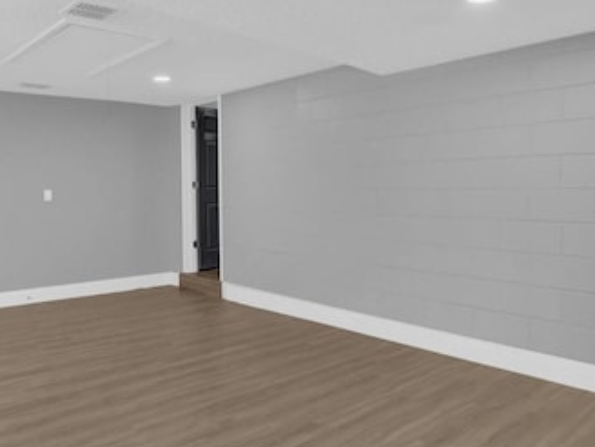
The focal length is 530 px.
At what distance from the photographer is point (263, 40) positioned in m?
3.85

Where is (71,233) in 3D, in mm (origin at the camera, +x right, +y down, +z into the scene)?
(-2761, 103, 6704)

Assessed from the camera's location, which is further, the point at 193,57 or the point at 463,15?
the point at 193,57

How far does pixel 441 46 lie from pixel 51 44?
2.96 meters

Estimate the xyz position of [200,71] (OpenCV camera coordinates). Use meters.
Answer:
(-0.92, -1.47, 5.05)

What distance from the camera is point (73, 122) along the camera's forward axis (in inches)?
262

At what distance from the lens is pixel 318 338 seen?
4712mm

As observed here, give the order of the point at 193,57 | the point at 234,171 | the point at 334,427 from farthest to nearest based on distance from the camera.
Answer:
the point at 234,171 → the point at 193,57 → the point at 334,427

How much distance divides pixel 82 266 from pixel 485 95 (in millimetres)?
5245

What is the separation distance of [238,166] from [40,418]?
359cm

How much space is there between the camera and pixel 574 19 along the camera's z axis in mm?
3062

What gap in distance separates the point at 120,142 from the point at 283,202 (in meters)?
2.72

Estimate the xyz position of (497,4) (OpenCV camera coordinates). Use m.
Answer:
(1.16, -1.26, 2.87)

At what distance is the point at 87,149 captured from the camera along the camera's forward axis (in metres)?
6.78

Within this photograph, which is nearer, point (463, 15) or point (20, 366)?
point (463, 15)

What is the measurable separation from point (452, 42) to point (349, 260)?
2.23m

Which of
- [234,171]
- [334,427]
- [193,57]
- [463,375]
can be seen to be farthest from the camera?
[234,171]

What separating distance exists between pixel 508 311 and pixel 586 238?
79 centimetres

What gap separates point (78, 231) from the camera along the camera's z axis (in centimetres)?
676

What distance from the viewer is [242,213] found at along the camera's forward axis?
6.17m

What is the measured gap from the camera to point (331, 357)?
4.20m

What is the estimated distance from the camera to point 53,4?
3.18 metres

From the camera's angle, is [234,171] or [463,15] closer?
[463,15]
